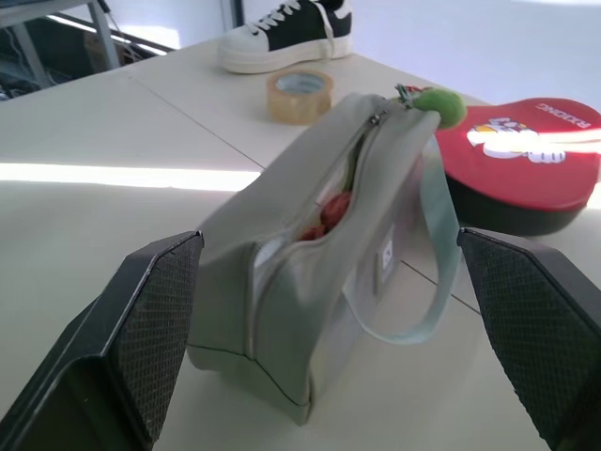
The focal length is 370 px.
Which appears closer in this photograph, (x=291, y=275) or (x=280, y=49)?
(x=291, y=275)

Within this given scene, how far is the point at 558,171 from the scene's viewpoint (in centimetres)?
34.8

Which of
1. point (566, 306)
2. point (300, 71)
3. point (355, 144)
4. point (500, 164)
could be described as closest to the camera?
point (566, 306)

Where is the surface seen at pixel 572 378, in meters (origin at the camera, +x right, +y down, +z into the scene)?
(0.047, 0.026, 0.062)

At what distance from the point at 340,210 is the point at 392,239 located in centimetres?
6.6

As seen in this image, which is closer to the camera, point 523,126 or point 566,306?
point 566,306

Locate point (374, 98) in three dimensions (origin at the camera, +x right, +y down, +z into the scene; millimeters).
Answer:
(59, -96, 279)

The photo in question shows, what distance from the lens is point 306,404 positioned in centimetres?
20.2

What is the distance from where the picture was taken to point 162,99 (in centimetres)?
57.8

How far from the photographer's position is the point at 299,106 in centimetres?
48.1

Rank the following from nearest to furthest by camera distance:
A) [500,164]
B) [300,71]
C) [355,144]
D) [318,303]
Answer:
[318,303] < [355,144] < [500,164] < [300,71]

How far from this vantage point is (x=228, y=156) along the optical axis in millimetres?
467

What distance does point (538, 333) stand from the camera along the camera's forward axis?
7.0cm

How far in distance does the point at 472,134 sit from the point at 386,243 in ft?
0.69

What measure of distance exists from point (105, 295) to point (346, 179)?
0.20 metres

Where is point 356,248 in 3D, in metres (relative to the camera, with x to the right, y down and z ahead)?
(0.032, 0.012, 0.197)

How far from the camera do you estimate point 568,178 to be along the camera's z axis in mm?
341

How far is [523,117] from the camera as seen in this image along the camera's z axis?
1.350ft

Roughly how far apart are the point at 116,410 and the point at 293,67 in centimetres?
63.2

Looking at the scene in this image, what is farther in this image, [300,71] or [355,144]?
[300,71]

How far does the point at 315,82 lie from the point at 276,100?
65 mm

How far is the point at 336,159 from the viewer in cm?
24.3

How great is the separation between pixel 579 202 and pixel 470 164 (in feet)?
0.31
